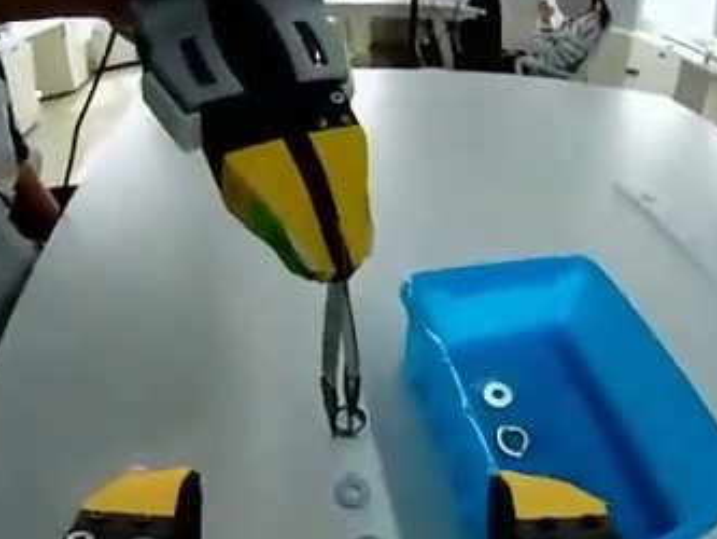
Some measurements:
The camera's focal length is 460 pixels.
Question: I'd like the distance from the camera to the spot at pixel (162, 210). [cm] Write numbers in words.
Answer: thirty-seven centimetres

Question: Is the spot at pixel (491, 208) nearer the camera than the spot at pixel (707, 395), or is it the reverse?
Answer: the spot at pixel (707, 395)

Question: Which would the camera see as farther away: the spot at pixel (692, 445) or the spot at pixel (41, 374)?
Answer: the spot at pixel (41, 374)

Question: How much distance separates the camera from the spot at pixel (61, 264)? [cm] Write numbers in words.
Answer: thirty-one centimetres

